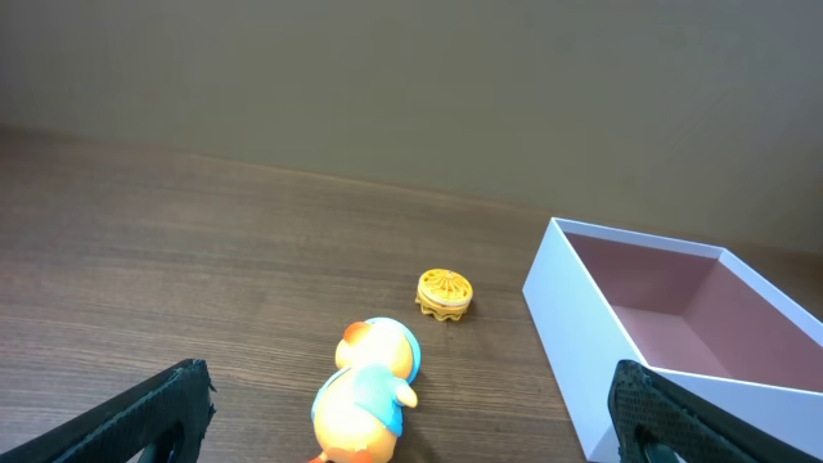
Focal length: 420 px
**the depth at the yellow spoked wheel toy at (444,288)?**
38.4 cm

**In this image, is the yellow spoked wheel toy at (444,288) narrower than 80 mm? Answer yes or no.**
yes

